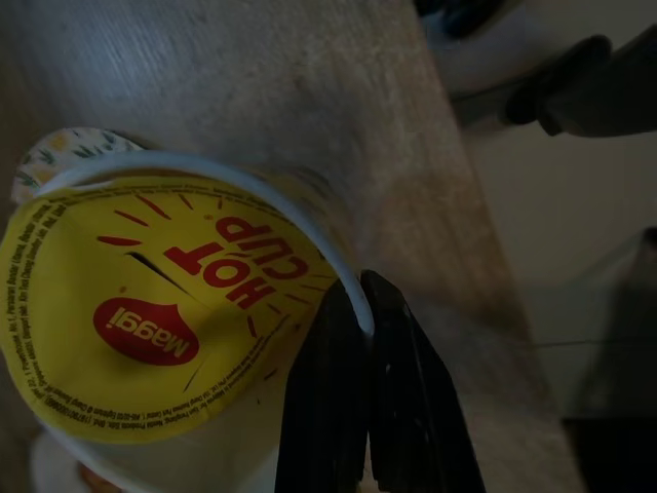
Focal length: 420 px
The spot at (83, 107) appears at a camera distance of 27.1 centimeters.
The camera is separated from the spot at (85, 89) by 26.8 centimeters.
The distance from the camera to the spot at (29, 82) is 28.4 centimeters.
